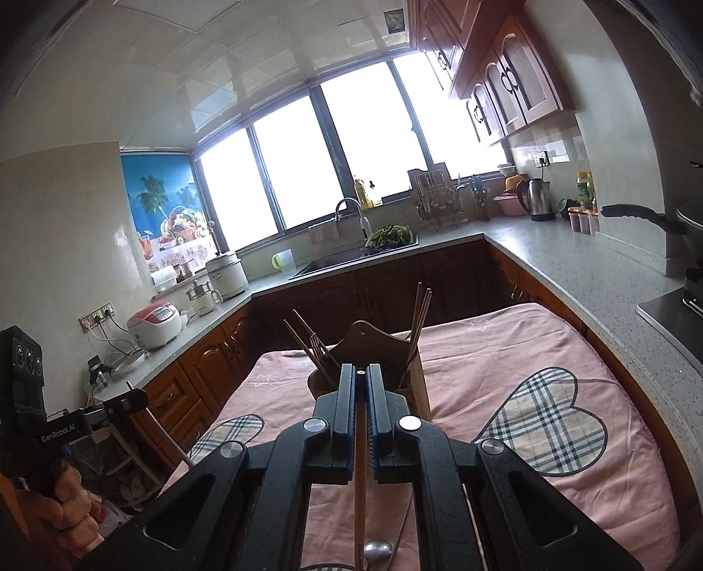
(1) Which is further into the scene, point 227,159 or point 168,282?
Solution: Point 227,159
(2) Which is further into the scene, point 452,169 or point 475,203?
Solution: Point 452,169
(3) Which is further into the scene, point 293,401 or point 321,335?
Solution: Point 321,335
(4) Compute the norm of the vector from point 168,282 to point 293,401. I need it in metres.
Solution: 1.62 metres
(5) how far away is point 137,378 from the camera in this shot
I need it in metres.
Solution: 0.83 metres
(6) How long would a straight line from point 475,203 to point 227,159 be in metres?
Solution: 2.16 metres
(7) how far apart point 321,335 and point 452,169
I need it in metres.
Solution: 1.51 metres
